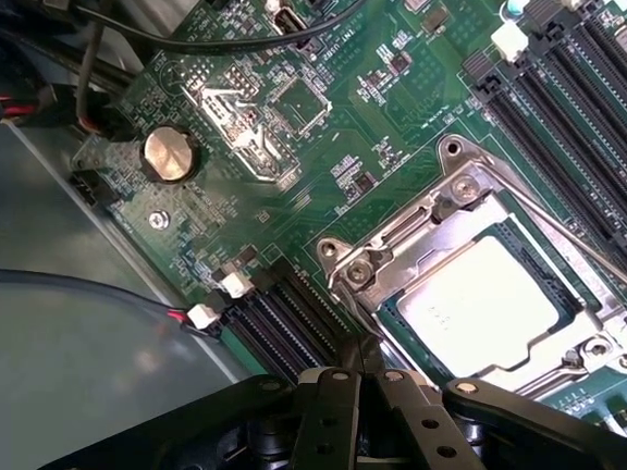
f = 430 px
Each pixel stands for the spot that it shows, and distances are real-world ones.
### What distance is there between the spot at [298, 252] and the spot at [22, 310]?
90 mm.

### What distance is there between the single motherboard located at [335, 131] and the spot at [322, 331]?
76 mm.

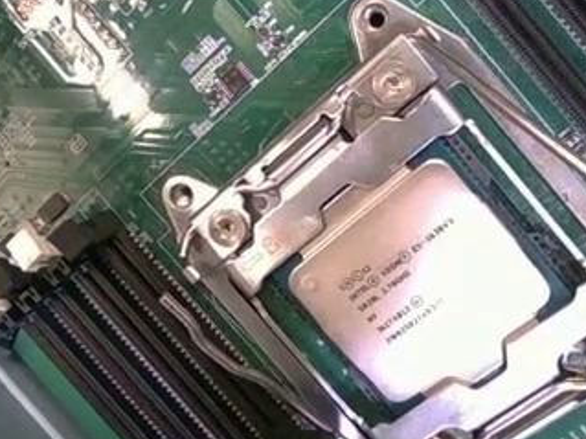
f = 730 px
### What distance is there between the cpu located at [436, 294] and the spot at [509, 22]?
56 mm.

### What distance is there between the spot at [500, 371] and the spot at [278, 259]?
52 mm.

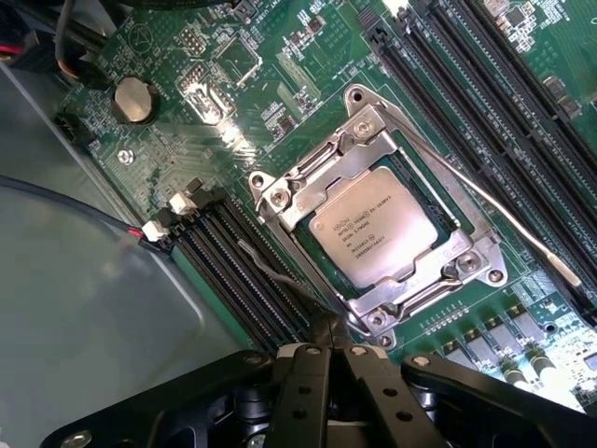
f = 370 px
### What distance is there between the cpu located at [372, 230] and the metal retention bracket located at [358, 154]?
32 mm.

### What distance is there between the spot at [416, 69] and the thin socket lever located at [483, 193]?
55 mm.

